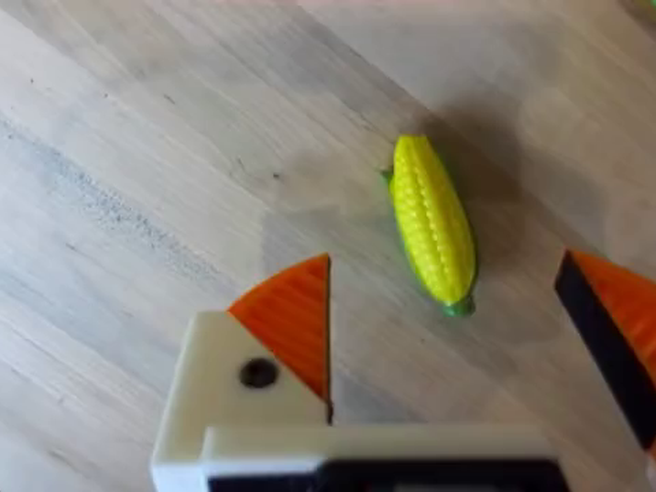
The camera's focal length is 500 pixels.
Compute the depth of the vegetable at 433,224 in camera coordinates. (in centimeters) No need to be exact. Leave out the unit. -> 24
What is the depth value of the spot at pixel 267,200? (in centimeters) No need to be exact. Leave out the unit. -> 27
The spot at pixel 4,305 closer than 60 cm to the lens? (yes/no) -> yes
